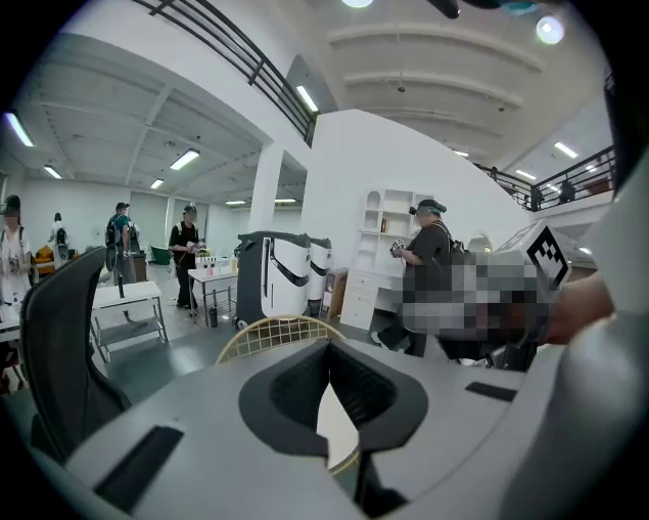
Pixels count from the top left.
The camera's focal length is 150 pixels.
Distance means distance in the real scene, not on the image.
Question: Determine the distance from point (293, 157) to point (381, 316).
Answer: 292 cm

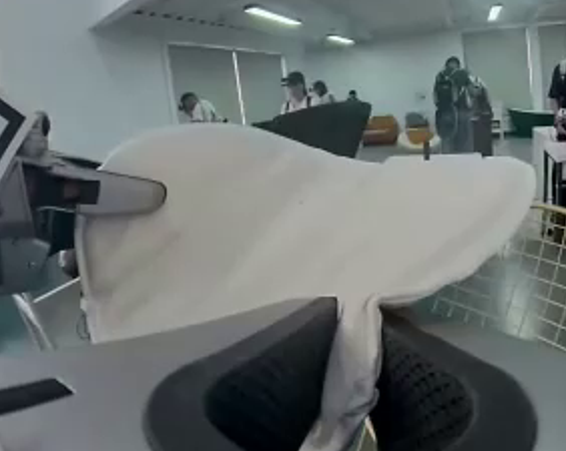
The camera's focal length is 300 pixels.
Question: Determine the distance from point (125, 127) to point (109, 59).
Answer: 98 cm

